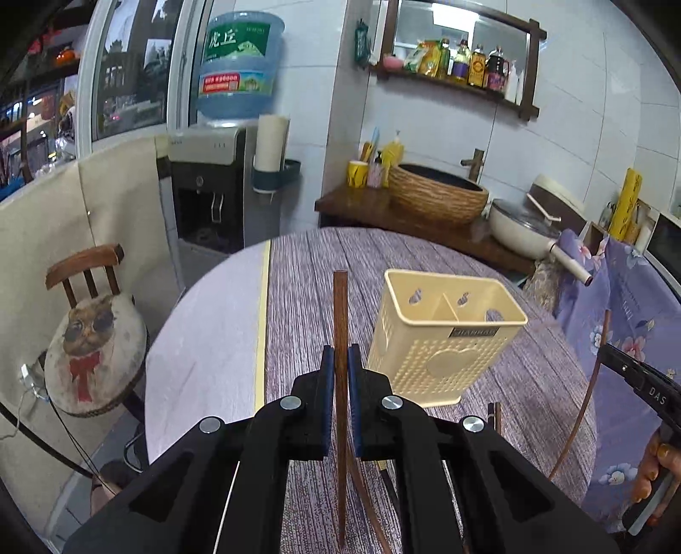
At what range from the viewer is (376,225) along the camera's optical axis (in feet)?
2.714

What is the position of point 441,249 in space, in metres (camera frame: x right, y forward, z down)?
(0.272, 0.668, -0.101)

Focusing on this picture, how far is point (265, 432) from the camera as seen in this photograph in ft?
0.198

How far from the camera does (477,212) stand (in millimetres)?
794

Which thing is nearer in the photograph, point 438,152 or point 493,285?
point 493,285

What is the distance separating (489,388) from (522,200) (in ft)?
3.560

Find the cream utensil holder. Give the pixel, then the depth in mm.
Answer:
(442, 337), 205 mm

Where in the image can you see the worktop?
[298,273]

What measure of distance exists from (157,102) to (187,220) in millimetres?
483

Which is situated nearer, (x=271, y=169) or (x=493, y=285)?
(x=493, y=285)

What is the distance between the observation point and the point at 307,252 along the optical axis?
552 millimetres

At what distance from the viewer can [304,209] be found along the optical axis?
95.7 centimetres

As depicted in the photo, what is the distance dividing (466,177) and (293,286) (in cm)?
101.3

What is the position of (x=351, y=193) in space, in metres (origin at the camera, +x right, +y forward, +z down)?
(0.041, 0.969, -0.358)

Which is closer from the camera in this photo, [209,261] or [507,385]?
[507,385]

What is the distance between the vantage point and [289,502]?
18.4 centimetres

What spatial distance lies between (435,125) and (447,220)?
0.528 metres

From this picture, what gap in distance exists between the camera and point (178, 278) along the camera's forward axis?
3.103 feet

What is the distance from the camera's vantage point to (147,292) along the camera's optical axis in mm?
784
